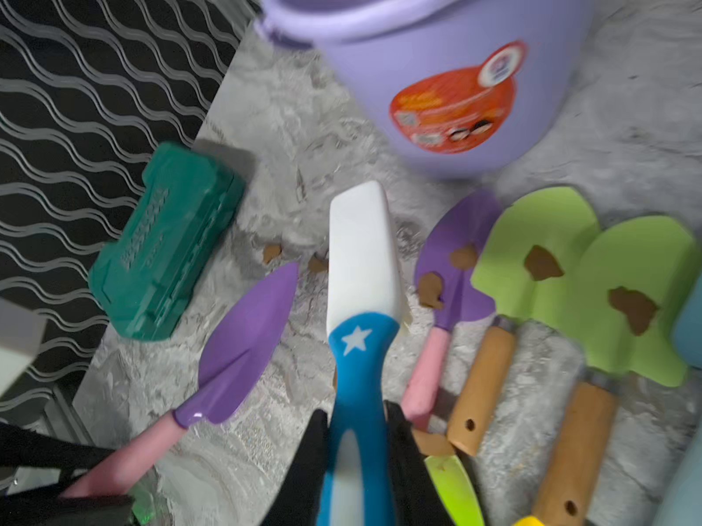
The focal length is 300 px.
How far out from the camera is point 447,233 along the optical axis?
0.822ft

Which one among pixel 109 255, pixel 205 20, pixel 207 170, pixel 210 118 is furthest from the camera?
pixel 205 20

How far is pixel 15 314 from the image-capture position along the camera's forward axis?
125mm

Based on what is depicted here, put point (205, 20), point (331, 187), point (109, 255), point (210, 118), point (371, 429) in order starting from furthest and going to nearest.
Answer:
point (205, 20) → point (210, 118) → point (109, 255) → point (331, 187) → point (371, 429)

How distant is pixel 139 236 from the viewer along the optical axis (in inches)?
16.36

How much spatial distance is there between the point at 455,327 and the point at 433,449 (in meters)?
0.085

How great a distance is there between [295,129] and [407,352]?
313 millimetres

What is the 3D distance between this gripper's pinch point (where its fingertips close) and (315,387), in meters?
0.205

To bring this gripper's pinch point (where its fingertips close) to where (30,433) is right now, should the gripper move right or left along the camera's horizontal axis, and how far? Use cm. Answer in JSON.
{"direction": "left", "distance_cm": 17.8}

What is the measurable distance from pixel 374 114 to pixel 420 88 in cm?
5.4

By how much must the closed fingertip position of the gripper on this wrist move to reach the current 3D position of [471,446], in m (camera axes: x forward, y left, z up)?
(0.093, -0.071, -0.060)

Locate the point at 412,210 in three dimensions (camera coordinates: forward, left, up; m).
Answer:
(0.287, -0.060, 0.048)

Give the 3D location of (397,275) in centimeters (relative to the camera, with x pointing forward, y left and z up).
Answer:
(12.5, -2.0, -0.5)

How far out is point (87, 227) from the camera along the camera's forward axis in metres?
0.492

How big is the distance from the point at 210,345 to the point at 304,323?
0.114m

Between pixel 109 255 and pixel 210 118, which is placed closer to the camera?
pixel 109 255

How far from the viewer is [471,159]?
23.4 cm

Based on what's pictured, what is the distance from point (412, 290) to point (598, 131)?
0.190 meters

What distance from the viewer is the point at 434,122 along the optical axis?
194mm

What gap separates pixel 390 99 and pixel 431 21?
58 millimetres

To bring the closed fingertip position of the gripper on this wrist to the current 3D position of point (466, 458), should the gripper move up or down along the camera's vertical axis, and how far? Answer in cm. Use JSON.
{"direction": "down", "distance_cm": 8.3}

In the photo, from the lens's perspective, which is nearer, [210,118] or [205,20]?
[210,118]

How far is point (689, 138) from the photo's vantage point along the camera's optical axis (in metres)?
0.201

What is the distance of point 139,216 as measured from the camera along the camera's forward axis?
43.1 centimetres

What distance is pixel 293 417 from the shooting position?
0.289 meters

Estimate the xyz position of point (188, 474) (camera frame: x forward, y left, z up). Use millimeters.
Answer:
(331, 178, -217)
